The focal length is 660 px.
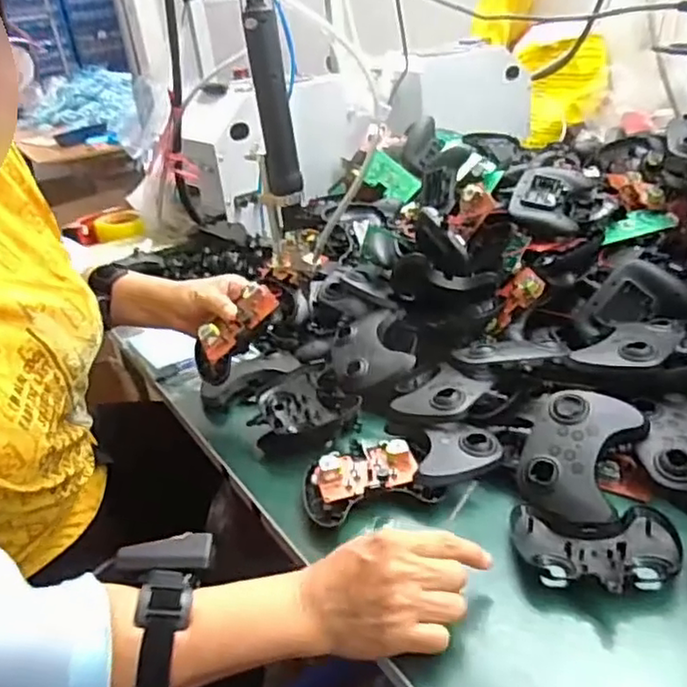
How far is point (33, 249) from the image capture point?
622 millimetres

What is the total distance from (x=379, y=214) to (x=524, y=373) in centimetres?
42.6

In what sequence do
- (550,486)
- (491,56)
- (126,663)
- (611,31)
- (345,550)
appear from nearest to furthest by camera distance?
(126,663) → (345,550) → (550,486) → (491,56) → (611,31)

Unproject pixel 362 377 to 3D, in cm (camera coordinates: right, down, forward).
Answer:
(2.1, 3.7, 72.5)

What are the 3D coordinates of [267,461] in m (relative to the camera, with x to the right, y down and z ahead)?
(-0.078, 0.121, 0.677)

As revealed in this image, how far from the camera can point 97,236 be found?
1452mm

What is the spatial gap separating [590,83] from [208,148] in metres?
1.795

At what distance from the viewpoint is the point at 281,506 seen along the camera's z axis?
0.632 meters

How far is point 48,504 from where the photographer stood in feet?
2.098

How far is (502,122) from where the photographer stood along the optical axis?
1557 mm

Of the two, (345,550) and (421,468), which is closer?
(345,550)

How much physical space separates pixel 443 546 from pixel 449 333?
0.337m

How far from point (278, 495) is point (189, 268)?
63.2cm

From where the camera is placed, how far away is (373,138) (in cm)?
111.5

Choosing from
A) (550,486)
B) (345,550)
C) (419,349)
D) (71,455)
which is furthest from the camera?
(419,349)

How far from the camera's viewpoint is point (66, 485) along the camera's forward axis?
664mm

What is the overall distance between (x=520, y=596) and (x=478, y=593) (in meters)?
0.032

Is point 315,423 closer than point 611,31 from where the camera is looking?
Yes

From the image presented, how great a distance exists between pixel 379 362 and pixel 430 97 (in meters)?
0.983

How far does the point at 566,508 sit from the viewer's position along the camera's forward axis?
54.8cm

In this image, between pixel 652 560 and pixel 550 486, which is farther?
pixel 550 486

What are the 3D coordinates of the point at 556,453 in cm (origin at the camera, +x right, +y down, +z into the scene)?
(18.6, 9.6, 57.5)

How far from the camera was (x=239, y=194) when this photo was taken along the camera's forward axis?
1206 millimetres
